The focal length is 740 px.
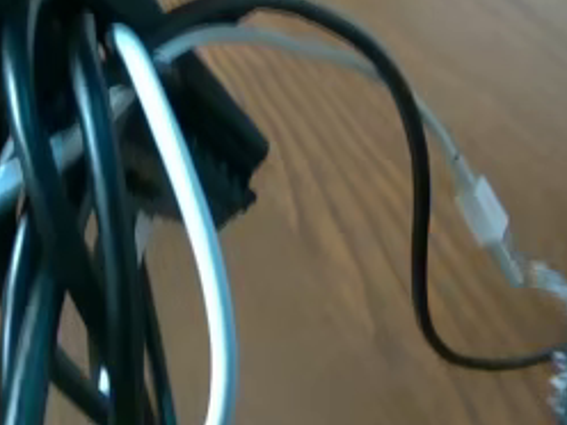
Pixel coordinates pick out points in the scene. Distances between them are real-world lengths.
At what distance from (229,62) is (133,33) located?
0.454m

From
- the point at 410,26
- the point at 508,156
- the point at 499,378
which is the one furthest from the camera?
the point at 410,26

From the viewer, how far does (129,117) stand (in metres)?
0.133

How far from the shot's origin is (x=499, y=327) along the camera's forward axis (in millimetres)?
344

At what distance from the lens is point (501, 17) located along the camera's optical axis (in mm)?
511

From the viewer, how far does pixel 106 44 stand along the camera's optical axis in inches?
5.13

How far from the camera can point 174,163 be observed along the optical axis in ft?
0.416

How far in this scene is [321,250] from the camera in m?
0.407

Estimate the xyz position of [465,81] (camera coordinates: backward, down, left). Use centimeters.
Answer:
(-47.2, -8.3, -11.2)

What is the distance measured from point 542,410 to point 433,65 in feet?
0.823

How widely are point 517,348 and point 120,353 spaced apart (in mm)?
253

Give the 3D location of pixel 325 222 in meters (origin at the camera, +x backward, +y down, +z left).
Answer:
(-0.420, 0.005, -0.022)

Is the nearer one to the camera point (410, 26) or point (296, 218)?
point (296, 218)

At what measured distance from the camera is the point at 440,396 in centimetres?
32.8

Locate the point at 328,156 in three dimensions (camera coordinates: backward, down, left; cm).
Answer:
(-46.0, -3.5, -2.6)

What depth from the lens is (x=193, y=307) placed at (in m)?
0.404

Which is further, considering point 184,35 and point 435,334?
point 435,334

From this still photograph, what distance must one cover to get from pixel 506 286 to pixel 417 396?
0.223 ft

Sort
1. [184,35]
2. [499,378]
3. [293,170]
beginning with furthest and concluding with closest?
[293,170] > [499,378] > [184,35]

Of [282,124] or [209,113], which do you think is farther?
[282,124]

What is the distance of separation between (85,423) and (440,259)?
0.192 metres

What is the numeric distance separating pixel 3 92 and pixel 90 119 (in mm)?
15

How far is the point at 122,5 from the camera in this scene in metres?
0.130
